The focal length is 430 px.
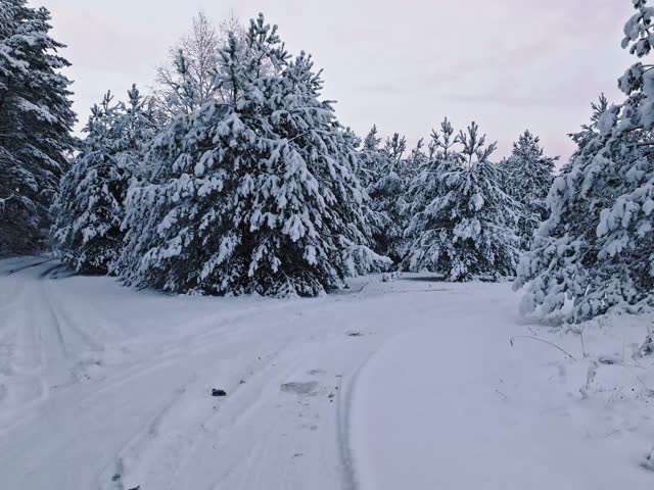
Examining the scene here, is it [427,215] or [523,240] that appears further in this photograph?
[523,240]

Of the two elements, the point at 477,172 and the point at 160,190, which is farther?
the point at 477,172

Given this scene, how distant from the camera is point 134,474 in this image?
2856mm

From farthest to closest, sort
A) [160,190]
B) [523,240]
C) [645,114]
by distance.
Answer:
[523,240] > [160,190] > [645,114]

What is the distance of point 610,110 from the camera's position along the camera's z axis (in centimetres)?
635

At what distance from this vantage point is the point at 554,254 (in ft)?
22.5

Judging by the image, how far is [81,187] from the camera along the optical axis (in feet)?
61.6

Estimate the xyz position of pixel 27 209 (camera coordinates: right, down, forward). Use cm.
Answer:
(-1546, -183, 2373)

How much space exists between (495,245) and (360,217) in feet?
24.3

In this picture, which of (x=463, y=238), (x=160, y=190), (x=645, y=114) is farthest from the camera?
(x=463, y=238)

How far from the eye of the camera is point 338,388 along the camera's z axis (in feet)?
13.9

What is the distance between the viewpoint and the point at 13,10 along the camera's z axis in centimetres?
2399

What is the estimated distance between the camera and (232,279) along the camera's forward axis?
11.0m

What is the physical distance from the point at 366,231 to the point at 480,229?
636 centimetres

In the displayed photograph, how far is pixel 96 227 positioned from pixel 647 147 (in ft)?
63.1

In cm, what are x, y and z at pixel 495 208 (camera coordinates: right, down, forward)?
(702, -151, 1745)

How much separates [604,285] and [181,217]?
31.2ft

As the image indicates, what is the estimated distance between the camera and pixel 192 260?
11.3m

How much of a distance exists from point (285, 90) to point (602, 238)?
8799 millimetres

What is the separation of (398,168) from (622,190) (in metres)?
19.2

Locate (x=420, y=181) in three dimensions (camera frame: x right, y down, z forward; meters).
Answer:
(4.17, -2.83, 18.83)

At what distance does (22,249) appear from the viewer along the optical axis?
27.4 m
